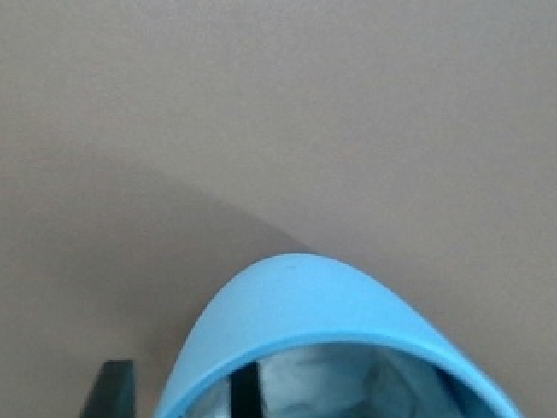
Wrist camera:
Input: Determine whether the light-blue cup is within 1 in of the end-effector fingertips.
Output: nope
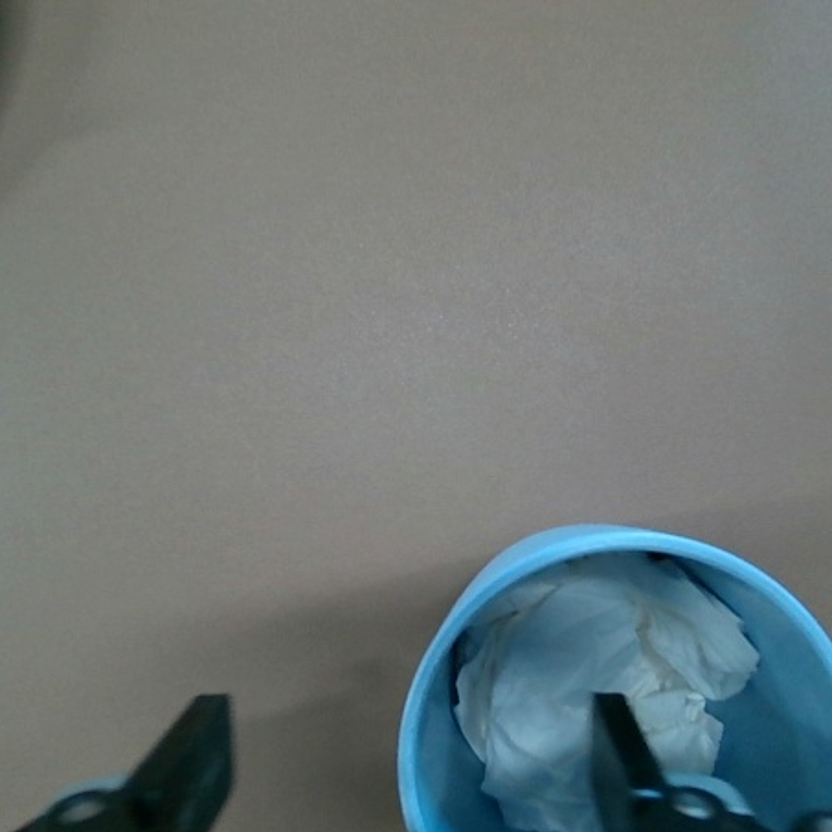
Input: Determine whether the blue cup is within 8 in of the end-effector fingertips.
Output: yep
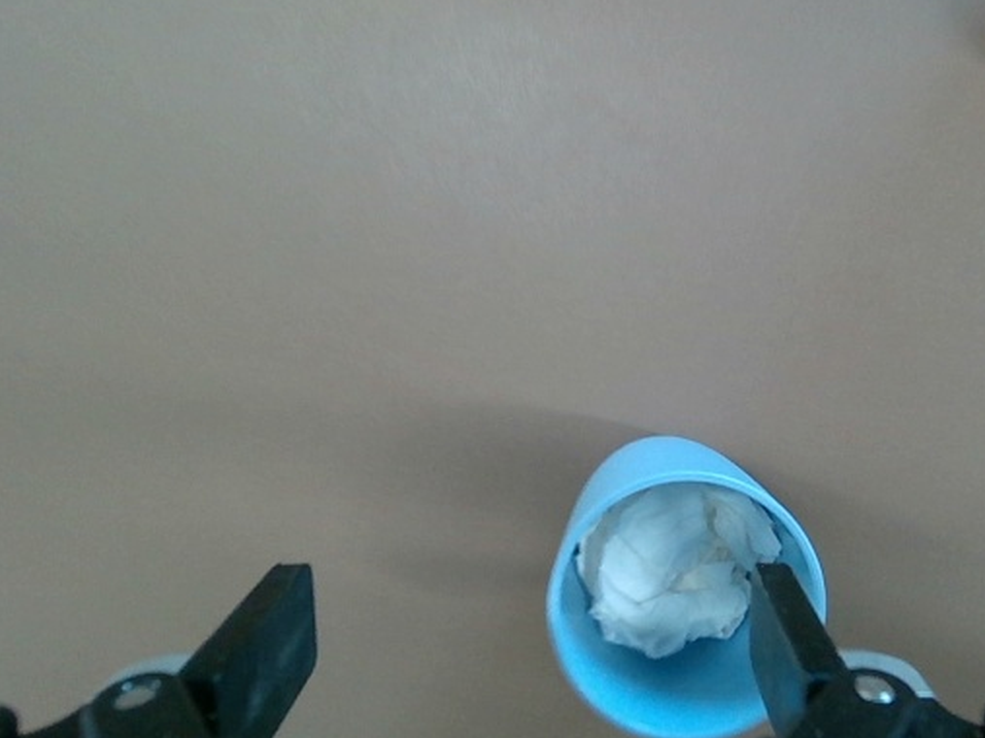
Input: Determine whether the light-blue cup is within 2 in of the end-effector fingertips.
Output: nope
